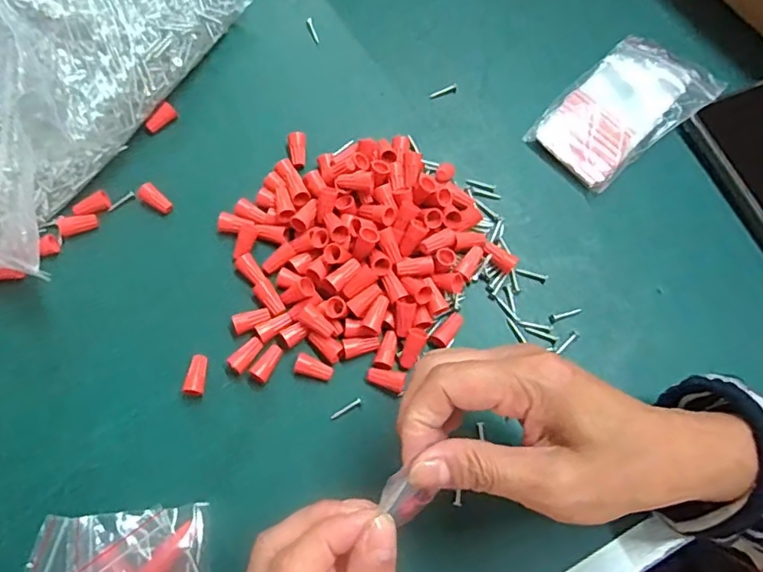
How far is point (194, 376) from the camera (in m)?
0.32
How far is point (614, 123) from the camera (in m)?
0.37
